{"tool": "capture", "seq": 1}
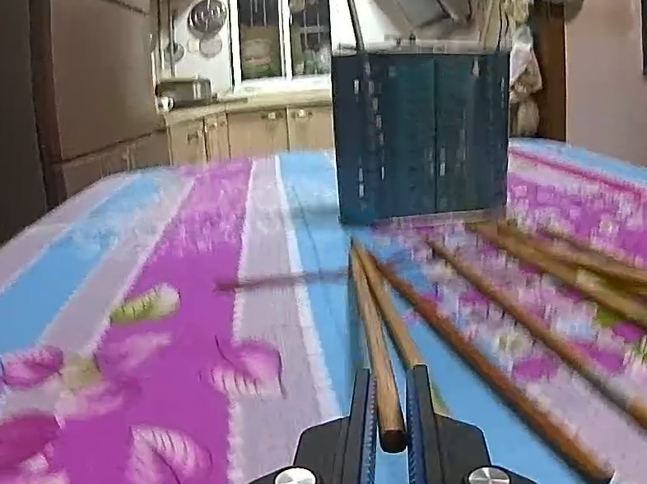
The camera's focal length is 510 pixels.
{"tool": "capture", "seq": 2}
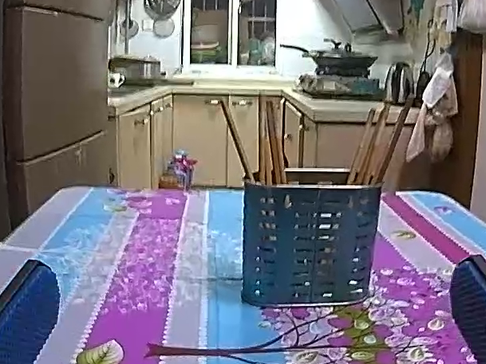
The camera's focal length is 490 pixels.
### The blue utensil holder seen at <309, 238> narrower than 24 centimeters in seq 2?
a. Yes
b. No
a

